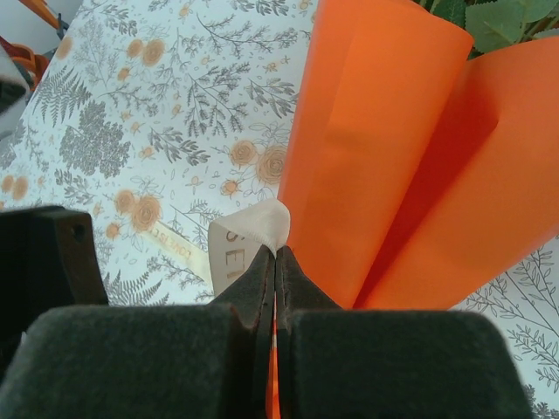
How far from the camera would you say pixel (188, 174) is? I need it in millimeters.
Looks like 386mm.
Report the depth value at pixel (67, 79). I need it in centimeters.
The camera is 53.5cm from pixel (67, 79).
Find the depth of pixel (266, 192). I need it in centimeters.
I'd say 33.8cm.
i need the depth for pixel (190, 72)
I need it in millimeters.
Roughly 418mm.
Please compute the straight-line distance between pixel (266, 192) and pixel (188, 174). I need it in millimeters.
approx 105mm
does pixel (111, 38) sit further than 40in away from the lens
Nope.
